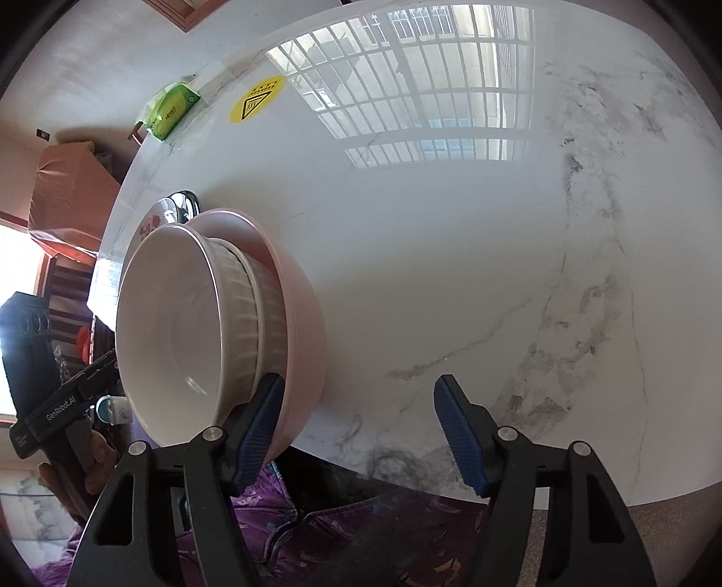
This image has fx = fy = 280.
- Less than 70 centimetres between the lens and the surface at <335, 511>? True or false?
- true
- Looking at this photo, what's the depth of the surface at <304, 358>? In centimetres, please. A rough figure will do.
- Roughly 11 centimetres from the viewpoint.
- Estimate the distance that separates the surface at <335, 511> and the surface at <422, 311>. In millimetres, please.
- I'd say 310 millimetres.
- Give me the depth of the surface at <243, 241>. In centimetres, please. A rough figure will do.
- About 14 centimetres from the camera.
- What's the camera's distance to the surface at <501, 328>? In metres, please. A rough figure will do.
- 0.14 metres from the camera.
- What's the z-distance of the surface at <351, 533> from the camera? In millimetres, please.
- I'd estimate 275 millimetres.
